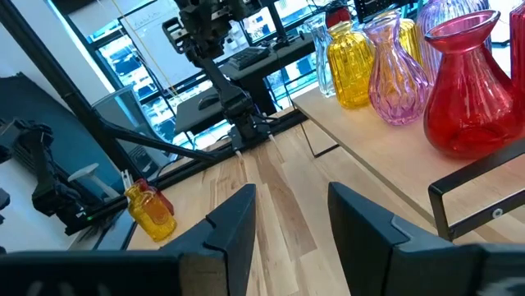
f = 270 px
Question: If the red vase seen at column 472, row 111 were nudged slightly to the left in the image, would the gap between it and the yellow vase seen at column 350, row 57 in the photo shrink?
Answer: Yes.

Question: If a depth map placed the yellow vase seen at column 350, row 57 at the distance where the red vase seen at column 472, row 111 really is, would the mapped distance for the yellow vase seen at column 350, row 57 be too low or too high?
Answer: Too low.

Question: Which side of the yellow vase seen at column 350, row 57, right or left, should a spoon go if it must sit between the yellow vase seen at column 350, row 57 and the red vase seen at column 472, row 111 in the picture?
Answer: Right.

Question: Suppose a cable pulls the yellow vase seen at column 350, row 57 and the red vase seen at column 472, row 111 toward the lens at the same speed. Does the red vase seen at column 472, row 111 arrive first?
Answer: Yes.

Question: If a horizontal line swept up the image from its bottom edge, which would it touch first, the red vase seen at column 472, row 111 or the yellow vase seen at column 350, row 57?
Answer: The red vase.

